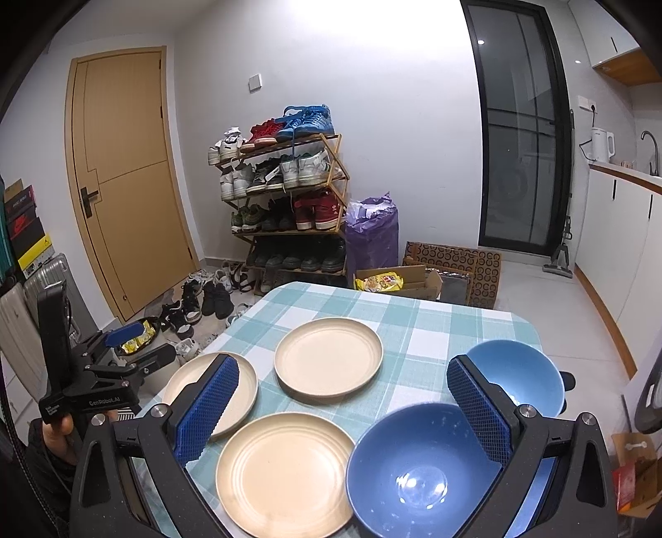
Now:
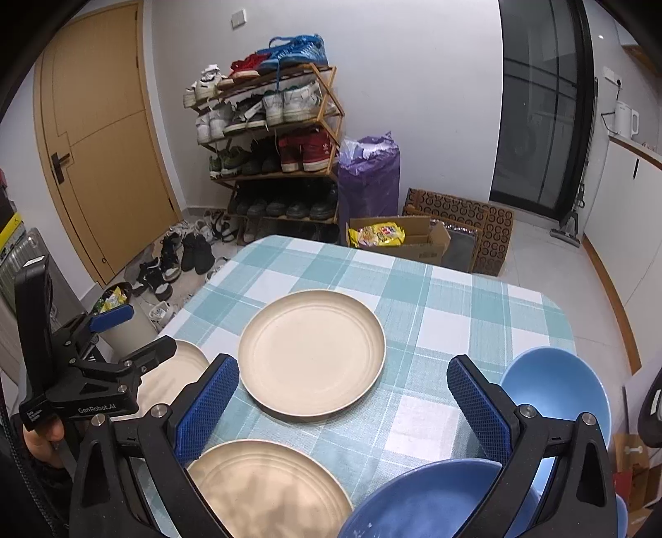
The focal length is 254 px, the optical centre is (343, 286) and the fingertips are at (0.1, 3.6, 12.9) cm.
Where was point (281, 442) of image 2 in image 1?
[310, 413]
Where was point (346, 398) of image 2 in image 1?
[353, 385]
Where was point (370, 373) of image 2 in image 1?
[371, 370]
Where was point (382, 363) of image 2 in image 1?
[379, 364]
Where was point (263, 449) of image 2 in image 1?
[295, 420]
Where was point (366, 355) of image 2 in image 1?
[369, 359]
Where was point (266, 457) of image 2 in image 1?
[297, 426]
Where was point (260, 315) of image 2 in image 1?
[289, 335]
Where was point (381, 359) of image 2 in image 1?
[379, 361]
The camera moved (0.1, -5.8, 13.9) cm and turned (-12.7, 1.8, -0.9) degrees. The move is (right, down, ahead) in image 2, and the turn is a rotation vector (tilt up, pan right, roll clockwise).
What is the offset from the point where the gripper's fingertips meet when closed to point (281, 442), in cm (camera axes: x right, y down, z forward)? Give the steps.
In image 1: (310, 413)
Lens distortion: too large to triangulate
Estimated depth ≈ 24.5 cm
Right of the camera ≈ -7.0 cm
Down from the camera ≈ 17.9 cm
From the fingertips = (right, down, depth) - fingertips = (-7.0, 17.9, 24.5) - (0.1, 3.6, 12.9) = (-7.1, 14.3, 11.6) cm
Between the fingers? no
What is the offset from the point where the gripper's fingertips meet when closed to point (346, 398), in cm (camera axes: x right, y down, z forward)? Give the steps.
In image 1: (353, 385)
Lens distortion: small
With the camera's turn undone = (353, 385) rotated by (12.7, -1.8, 0.9) degrees = (344, 324)
Parallax in y = 324 - 398 = -74 px
Pixels from centre = 324 - 286 = 38 px
Depth = (focal length × move down - pixels from centre × move ahead) / parallax = (254 × (-5.8) - 38 × 13.9) / (-74) = (-1473.2 - 528.2) / (-74) = -2001.4 / (-74) = 27.0 cm
Right of the camera ≈ 0.4 cm
Down from the camera ≈ 12.8 cm
From the fingertips = (right, down, depth) - fingertips = (0.4, 12.8, 27.0) - (0.1, 3.6, 12.9) = (0.3, 9.2, 14.1) cm
Between the fingers? no
